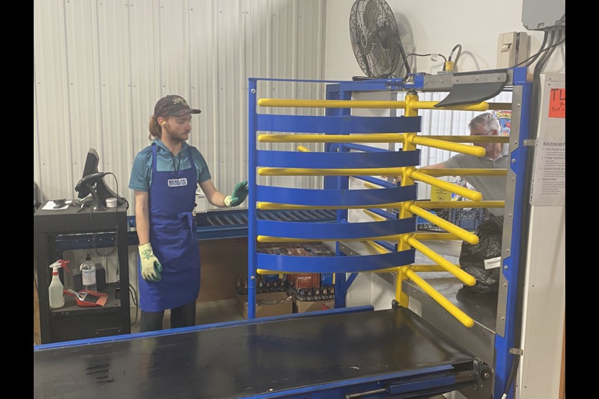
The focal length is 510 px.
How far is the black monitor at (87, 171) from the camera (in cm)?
382.8
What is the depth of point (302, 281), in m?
4.340
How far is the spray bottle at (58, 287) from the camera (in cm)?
356.4
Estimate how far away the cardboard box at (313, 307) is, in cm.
425.0
